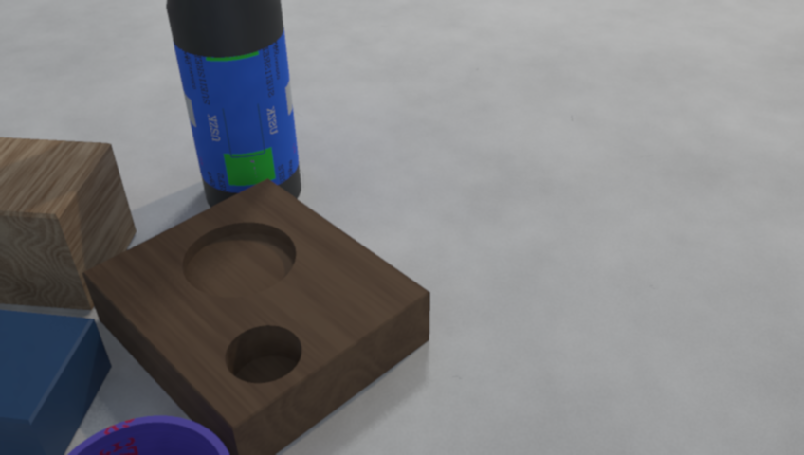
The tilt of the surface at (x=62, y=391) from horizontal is 90 degrees.
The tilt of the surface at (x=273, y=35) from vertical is 0 degrees.
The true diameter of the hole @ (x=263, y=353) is 0.025 m.
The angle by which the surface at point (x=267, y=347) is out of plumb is 0 degrees.
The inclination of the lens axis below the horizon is 39 degrees.
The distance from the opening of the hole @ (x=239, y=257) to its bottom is 0.006 m.
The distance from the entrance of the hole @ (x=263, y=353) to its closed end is 0.015 m.
